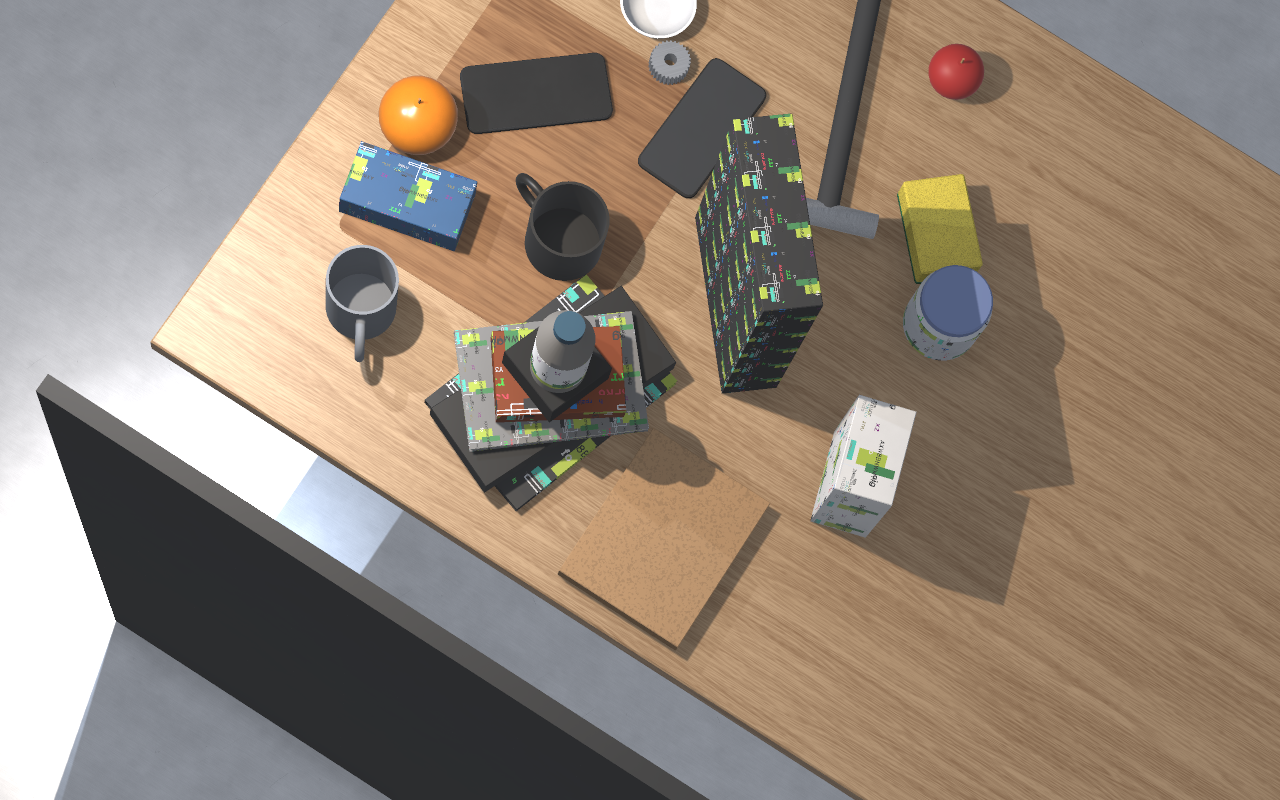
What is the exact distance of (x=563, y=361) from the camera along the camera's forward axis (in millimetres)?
2913

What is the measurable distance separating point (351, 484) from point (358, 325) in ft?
3.302

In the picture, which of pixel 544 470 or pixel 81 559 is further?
pixel 81 559

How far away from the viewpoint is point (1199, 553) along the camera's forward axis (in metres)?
3.167

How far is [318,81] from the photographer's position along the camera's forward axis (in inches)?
164.36

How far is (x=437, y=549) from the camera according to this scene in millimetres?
4024

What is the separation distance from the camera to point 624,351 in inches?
122.23

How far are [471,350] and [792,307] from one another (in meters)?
0.388

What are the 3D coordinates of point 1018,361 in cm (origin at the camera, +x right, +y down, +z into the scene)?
(40.2, -4.1, 320.1)

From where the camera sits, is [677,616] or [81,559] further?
[81,559]

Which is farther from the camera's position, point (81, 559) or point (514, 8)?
point (81, 559)

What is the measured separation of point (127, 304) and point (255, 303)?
0.980m

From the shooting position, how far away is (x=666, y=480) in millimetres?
3106

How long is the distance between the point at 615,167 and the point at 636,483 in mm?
351

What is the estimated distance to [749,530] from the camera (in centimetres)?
310.2

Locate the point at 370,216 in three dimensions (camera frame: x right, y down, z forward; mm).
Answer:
(-281, -191, 3145)

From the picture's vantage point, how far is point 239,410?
404.4cm
